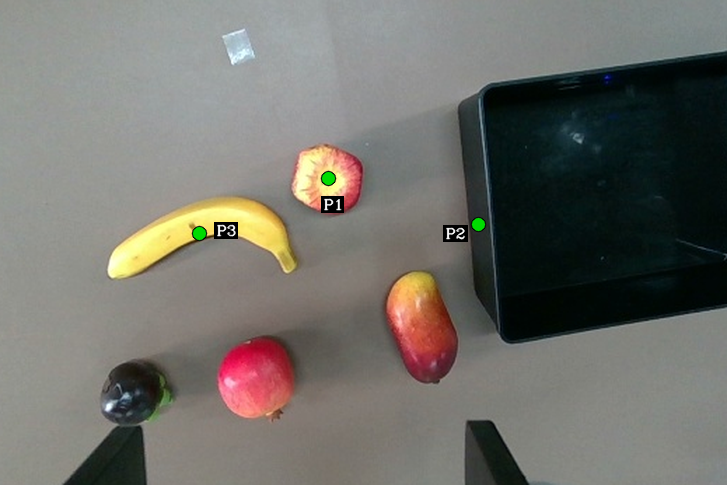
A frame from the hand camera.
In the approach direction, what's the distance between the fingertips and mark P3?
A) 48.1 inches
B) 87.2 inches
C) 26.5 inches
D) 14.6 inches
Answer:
D)
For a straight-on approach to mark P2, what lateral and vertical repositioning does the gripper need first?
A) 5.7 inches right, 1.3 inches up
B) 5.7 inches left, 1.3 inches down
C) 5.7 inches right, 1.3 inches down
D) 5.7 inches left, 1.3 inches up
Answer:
A)
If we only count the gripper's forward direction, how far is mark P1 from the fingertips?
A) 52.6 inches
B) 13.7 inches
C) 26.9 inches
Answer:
B)
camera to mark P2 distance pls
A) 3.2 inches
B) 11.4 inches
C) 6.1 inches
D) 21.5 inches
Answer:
D)
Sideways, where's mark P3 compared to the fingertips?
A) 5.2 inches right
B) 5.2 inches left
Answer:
B)
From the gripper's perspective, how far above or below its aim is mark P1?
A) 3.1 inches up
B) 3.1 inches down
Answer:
A)
